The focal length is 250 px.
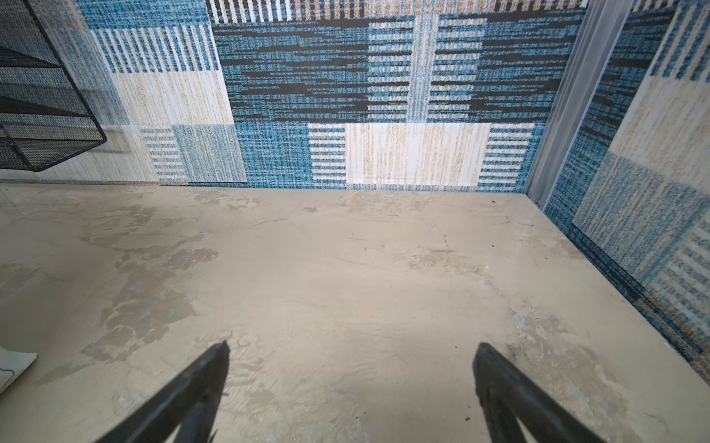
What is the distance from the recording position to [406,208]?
41.2 cm

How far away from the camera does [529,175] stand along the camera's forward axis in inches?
17.94

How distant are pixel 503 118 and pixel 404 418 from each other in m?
0.44

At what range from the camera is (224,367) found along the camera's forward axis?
0.307 feet

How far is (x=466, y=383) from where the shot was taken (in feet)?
0.65

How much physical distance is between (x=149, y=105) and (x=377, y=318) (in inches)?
21.48

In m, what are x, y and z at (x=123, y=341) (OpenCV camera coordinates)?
(-0.212, 0.107, 0.232)

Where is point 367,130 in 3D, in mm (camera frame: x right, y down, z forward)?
(31, -152, 456)

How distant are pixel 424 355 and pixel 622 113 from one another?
15.12 inches

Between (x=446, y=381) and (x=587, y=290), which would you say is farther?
(x=587, y=290)

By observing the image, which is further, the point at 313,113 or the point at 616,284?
the point at 313,113

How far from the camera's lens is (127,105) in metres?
0.47

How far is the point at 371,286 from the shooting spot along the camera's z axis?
0.28 metres

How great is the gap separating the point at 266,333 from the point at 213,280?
103 mm

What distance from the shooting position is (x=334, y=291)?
0.27 m

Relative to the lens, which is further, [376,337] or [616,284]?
[616,284]

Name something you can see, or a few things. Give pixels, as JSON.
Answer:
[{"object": "rack", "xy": [38, 114]}]

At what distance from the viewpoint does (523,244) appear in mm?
331
